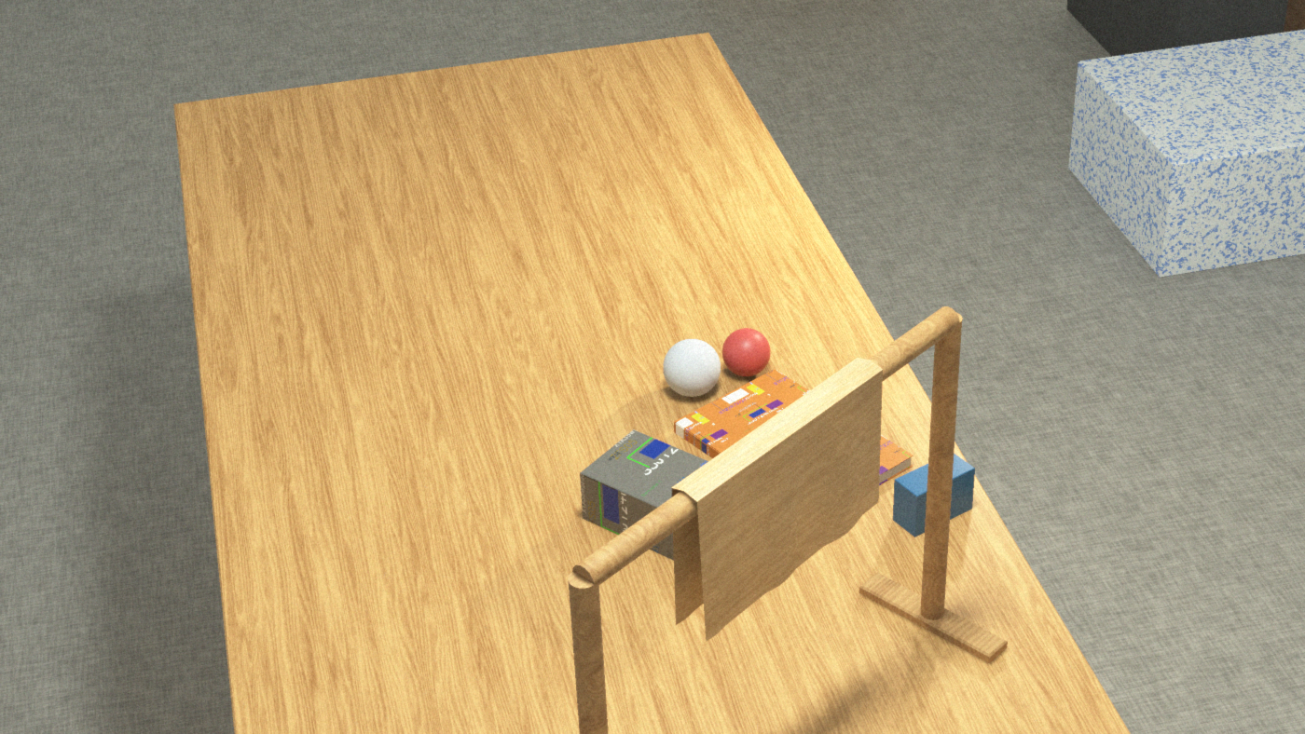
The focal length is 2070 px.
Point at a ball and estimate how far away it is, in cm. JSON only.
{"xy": [692, 367], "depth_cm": 235.7}
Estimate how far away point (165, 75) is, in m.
4.768
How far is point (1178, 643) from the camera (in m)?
3.091
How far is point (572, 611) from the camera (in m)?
1.595
